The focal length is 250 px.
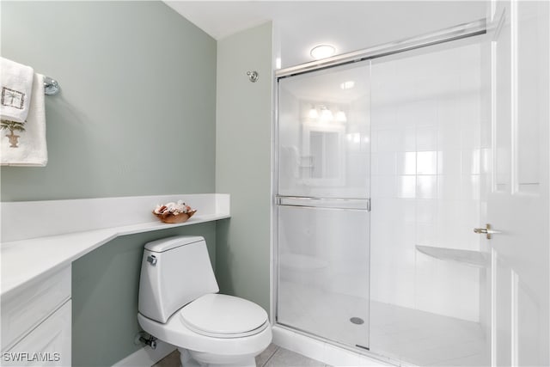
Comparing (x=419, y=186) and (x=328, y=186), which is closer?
(x=328, y=186)

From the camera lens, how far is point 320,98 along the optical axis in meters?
1.73

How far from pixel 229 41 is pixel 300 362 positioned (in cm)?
238

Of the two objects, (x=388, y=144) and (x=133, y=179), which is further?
(x=388, y=144)

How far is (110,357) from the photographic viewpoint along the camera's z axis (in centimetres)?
137

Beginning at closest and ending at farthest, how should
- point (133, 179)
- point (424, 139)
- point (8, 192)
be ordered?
point (8, 192), point (133, 179), point (424, 139)

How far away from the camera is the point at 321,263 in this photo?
1.81m

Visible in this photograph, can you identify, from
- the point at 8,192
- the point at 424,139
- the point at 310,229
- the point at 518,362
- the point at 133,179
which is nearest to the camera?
the point at 518,362

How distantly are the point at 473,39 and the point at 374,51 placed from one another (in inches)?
18.9

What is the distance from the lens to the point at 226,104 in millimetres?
2041

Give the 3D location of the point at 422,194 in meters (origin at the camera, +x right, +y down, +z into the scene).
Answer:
(1.28, 0.10, 2.19)

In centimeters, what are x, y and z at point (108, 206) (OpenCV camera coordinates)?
(-89, 12, 136)

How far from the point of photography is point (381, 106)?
234 centimetres

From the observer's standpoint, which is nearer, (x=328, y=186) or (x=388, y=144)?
(x=328, y=186)

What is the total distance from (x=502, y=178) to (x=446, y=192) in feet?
4.79

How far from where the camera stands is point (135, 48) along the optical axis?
151cm

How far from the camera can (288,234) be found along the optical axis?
185 cm

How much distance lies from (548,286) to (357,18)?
195 cm

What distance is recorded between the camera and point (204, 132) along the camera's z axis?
1982mm

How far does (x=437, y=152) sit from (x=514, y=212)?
1647 millimetres

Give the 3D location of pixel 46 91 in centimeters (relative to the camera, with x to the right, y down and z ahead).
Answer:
(-102, -41, 113)

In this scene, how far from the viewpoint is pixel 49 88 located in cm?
114

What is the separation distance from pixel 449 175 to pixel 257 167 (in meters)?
1.59
